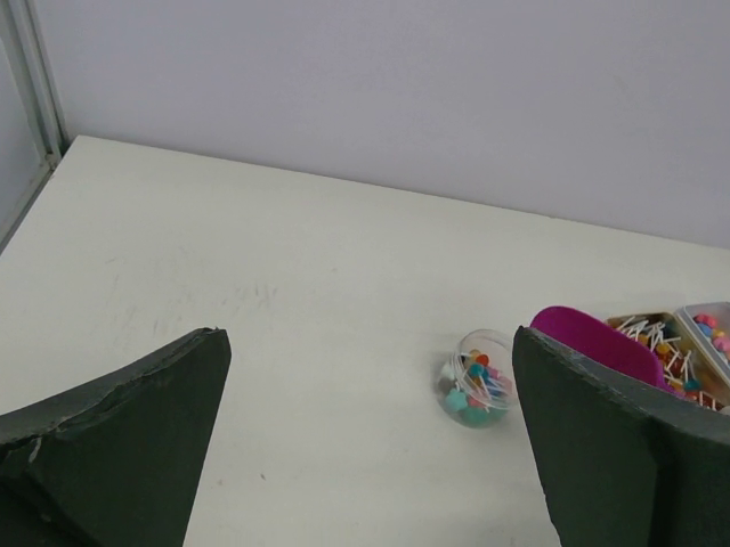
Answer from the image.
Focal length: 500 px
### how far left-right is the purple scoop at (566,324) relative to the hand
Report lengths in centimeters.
right by 16.7

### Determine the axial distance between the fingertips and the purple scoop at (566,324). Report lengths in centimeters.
16.2

